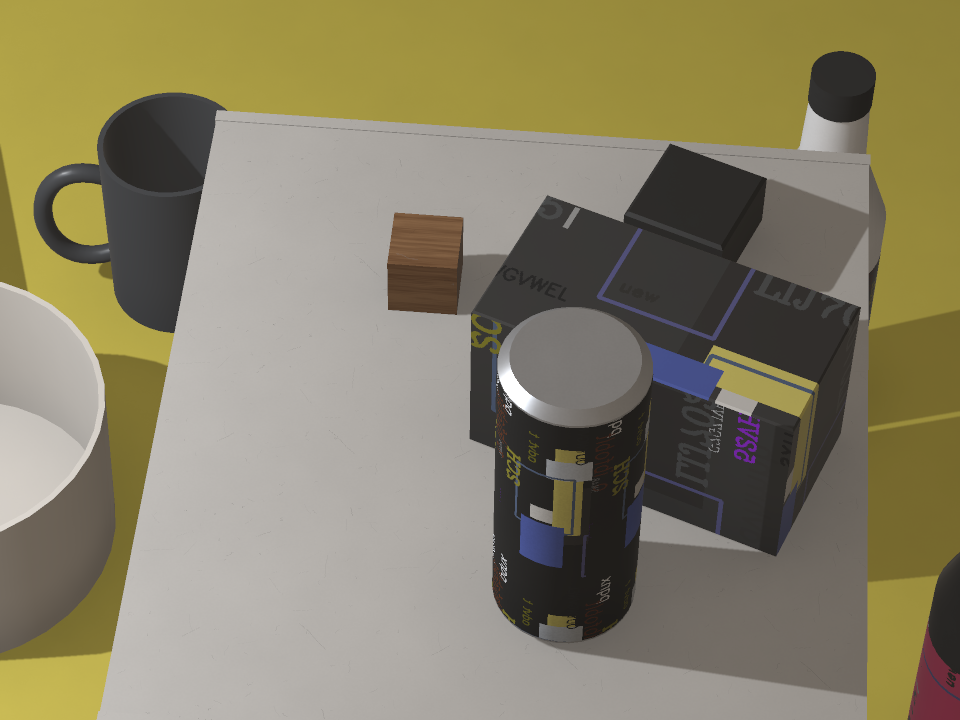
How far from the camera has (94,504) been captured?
4.820 ft

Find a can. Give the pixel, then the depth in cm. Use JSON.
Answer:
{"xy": [569, 472], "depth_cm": 104.1}

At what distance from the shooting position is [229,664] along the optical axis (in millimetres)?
1116

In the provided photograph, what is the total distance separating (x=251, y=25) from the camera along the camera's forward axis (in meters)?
1.766

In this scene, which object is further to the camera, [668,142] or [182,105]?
[182,105]

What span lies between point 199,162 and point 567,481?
0.615m

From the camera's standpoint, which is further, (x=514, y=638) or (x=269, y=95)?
(x=269, y=95)

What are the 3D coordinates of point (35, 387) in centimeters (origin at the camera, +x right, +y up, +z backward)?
(-22.6, -1.4, -155.6)

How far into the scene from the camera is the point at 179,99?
1.582 metres

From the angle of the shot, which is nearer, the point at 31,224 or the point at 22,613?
the point at 22,613

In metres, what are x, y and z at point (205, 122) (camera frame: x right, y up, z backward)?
(-0.142, 0.123, -1.590)

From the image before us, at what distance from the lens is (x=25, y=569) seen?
1.443 meters

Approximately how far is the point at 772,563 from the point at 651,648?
0.200 feet

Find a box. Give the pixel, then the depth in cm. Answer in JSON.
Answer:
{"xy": [712, 358], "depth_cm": 111.3}

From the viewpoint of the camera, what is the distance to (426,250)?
121.1cm

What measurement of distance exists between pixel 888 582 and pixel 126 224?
0.425m

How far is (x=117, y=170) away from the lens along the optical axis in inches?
62.79

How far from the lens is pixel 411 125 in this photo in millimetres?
1294

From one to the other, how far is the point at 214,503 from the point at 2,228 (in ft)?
1.764
